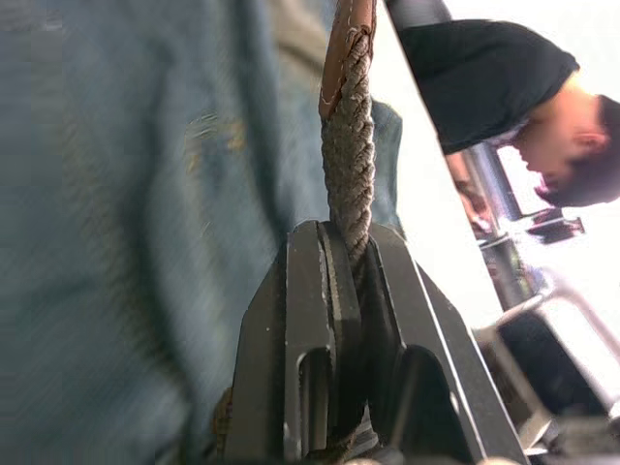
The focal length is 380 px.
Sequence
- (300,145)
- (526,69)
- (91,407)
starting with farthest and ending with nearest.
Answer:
(526,69)
(300,145)
(91,407)

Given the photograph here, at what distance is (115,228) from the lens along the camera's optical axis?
0.434 feet

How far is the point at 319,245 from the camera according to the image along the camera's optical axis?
0.074 metres

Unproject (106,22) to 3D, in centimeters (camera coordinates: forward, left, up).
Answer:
(15.5, 8.4, 8.6)

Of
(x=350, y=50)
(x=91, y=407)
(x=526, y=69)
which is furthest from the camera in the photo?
(x=526, y=69)

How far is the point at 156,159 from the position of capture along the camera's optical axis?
15.3 cm

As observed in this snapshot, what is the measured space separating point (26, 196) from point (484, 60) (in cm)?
94.1

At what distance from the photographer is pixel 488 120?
0.861 meters

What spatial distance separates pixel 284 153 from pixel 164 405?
13.5 centimetres

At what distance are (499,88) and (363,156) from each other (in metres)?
0.921

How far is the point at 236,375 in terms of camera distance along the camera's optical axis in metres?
0.056

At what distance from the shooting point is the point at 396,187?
35.8 cm

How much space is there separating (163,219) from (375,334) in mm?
108

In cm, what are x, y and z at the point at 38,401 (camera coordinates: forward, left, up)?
(9.9, 7.2, -4.5)

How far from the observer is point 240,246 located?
168mm

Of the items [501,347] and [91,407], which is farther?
[501,347]

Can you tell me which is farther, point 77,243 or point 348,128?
point 77,243

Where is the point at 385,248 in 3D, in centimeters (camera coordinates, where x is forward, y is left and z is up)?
(7.3, -1.4, -0.3)

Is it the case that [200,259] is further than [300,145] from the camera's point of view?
No

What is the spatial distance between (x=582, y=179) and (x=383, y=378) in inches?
40.69

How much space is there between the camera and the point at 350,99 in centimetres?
7.6

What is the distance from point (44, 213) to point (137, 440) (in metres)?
0.074

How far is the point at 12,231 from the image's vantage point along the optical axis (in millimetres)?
109
